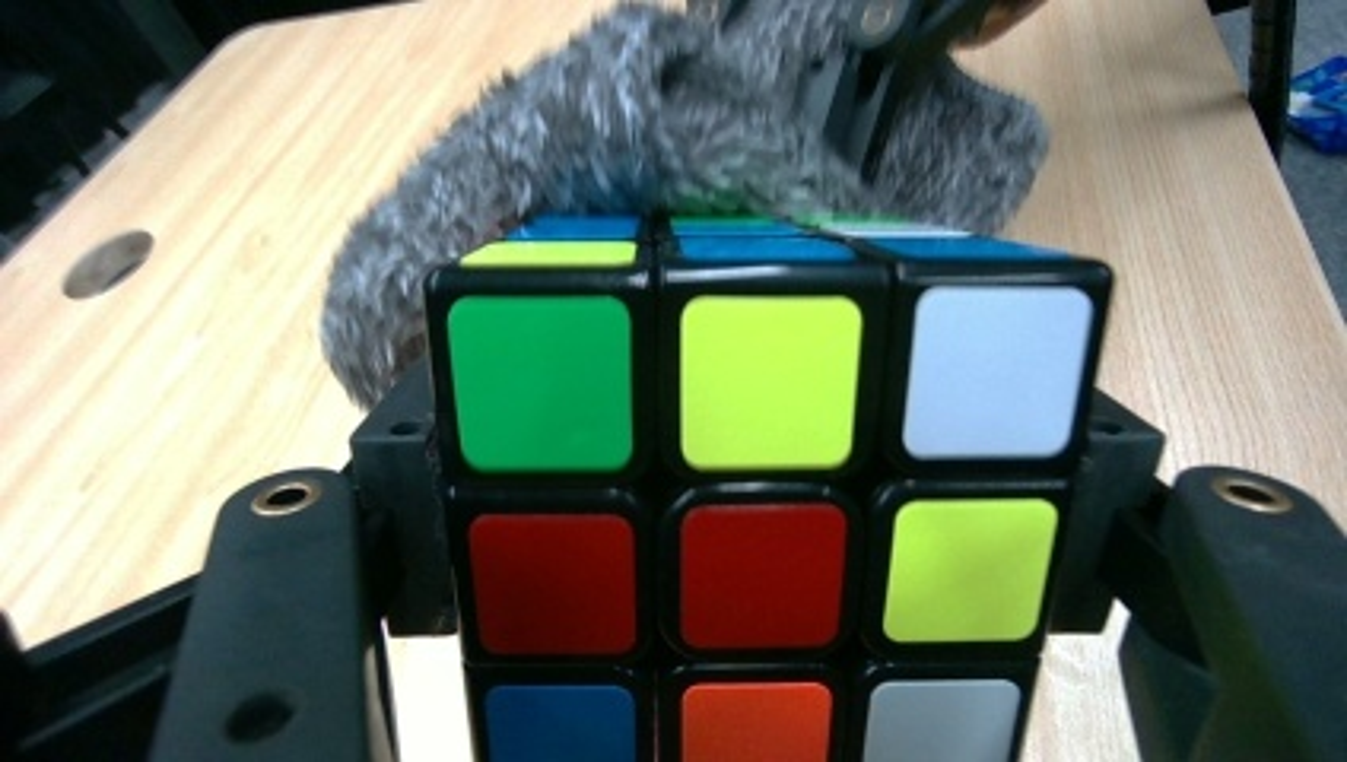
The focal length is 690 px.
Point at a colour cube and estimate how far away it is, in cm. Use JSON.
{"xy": [760, 404], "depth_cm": 6.1}
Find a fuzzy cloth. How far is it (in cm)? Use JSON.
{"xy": [643, 125], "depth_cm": 8.4}
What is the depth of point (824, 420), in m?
0.06
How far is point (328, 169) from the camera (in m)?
0.37
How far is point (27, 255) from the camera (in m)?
0.39
